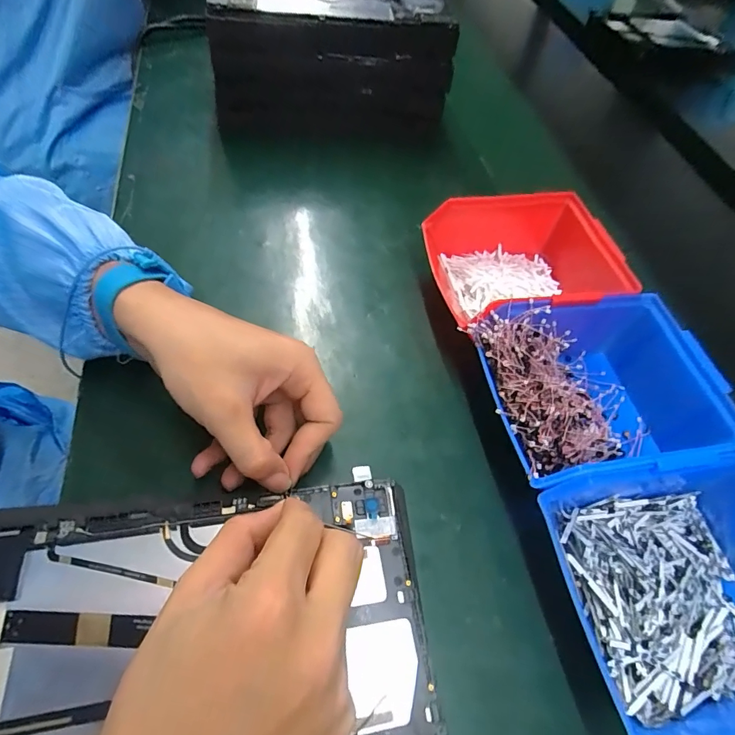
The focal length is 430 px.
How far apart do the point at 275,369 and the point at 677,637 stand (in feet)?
0.85

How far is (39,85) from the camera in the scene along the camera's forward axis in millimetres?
642

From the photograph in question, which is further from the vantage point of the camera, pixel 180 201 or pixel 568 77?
pixel 568 77

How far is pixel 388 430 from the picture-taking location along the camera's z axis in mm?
304

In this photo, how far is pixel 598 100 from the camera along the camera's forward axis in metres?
0.75

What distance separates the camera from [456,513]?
27.4 cm

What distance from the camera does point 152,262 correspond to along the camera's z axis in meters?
0.25

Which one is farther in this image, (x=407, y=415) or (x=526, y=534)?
(x=407, y=415)

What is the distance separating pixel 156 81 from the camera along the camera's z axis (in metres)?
0.54

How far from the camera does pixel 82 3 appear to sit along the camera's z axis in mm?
621

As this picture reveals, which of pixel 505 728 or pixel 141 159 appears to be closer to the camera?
pixel 505 728

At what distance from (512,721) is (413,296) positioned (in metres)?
0.29

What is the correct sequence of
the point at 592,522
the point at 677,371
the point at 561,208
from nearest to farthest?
the point at 592,522
the point at 677,371
the point at 561,208

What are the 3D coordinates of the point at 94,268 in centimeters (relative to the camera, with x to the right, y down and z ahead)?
(-15.6, -5.7, 24.6)

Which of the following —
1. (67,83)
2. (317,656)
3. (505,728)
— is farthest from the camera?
(67,83)

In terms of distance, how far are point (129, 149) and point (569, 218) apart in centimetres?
44.3

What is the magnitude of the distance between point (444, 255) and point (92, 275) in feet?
0.89

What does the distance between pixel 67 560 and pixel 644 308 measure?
38.9 cm

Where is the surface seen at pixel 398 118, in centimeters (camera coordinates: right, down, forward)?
(3.4, -27.5, 48.5)

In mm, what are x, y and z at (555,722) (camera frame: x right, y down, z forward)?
(97, 183, 216)

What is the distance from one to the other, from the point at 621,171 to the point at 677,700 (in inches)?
23.06

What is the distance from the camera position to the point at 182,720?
135mm

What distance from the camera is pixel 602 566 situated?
0.778ft
